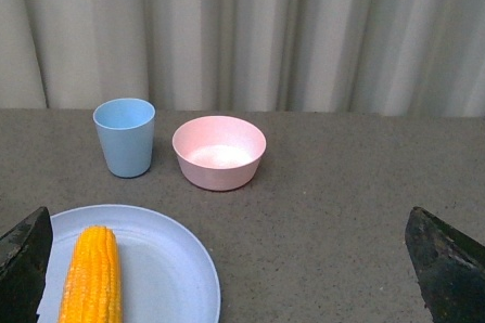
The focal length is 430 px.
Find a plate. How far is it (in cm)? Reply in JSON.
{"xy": [170, 288], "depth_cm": 40.5}
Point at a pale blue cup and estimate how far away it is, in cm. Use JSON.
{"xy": [125, 158], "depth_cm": 54.1}
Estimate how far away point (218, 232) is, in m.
0.477
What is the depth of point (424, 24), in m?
0.629
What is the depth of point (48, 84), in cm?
72.1
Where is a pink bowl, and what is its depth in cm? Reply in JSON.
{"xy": [219, 149], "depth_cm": 61.2}
